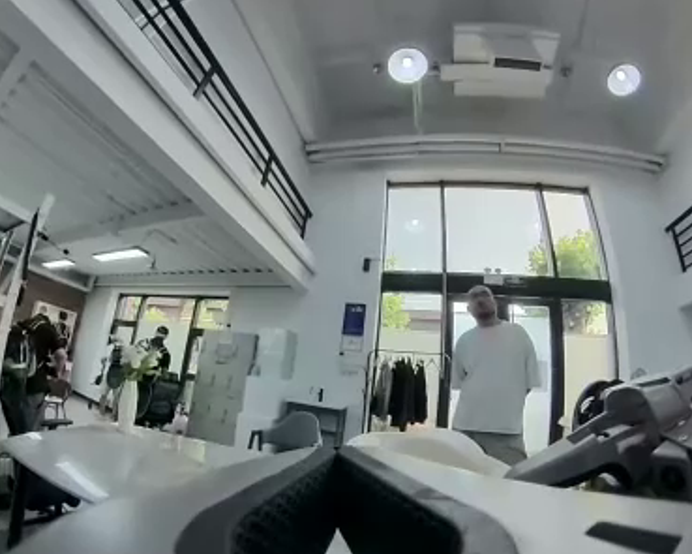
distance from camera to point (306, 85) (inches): 163.8
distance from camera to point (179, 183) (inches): 80.1
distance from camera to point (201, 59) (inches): 88.5
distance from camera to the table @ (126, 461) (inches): 23.9
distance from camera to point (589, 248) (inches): 152.6
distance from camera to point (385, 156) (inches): 181.2
